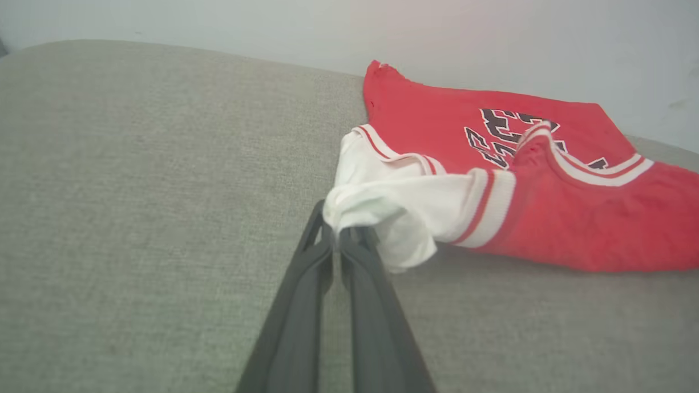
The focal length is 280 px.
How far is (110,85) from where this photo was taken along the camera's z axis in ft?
0.785

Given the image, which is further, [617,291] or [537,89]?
[537,89]

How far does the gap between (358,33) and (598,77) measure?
49.2cm

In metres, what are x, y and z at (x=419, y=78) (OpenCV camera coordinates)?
(0.136, -0.229, 0.535)

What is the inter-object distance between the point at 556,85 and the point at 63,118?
29.26 inches

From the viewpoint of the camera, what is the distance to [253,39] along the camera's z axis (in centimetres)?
48.2

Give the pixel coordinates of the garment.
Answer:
(556, 207)

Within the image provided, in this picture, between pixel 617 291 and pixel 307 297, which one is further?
pixel 617 291

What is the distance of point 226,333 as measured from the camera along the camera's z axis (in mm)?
127

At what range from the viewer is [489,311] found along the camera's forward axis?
0.158 meters

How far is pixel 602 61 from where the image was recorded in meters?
0.510

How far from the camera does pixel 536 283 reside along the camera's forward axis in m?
0.175

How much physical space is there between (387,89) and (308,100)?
4.16 inches

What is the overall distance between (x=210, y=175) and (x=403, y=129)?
0.564 feet

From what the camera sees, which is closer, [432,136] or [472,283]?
[472,283]

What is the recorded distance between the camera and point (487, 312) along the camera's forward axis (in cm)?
15.7

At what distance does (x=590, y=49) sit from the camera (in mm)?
495

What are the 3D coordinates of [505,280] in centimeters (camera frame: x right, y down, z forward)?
(9.6, 5.2, 17.2)
